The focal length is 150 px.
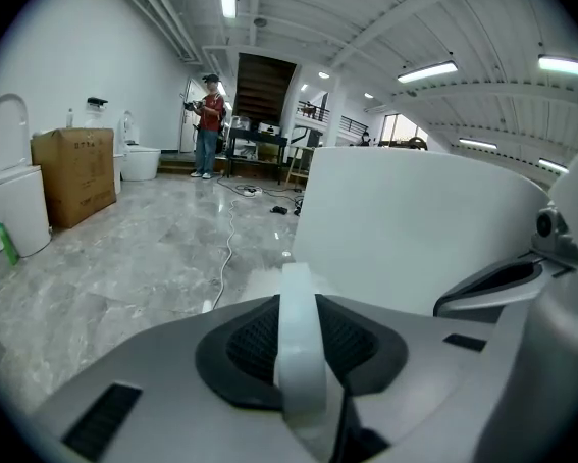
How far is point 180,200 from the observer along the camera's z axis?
124.3 cm

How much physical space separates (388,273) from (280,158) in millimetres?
2997

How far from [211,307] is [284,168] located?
308.5 centimetres

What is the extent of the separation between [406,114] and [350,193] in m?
4.964

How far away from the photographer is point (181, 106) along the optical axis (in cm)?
271.9

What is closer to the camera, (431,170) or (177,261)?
(431,170)

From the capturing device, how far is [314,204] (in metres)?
0.607

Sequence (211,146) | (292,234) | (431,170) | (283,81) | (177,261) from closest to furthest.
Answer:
1. (431,170)
2. (177,261)
3. (292,234)
4. (211,146)
5. (283,81)

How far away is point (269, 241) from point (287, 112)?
3.665 metres

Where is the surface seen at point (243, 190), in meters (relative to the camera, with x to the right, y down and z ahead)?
(-0.587, -0.522, 1.877)

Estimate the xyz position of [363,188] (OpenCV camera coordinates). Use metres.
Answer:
(0.180, -0.104, 0.339)

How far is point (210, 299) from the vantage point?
19.37 inches

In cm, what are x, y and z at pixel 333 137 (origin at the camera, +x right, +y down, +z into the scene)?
(98.3, -208.1, 295.9)

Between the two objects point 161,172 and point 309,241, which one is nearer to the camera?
point 309,241

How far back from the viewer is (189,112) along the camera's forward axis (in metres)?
3.191

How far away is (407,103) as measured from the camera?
8.327 feet

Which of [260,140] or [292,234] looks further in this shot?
[260,140]

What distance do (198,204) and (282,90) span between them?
3914 mm

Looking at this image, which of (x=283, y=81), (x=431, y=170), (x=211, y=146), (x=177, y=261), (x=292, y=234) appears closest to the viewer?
(x=431, y=170)

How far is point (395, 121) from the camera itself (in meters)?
5.359

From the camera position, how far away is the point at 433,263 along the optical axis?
0.585ft

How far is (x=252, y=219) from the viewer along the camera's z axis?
45.34 inches

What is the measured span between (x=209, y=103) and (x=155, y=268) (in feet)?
7.804
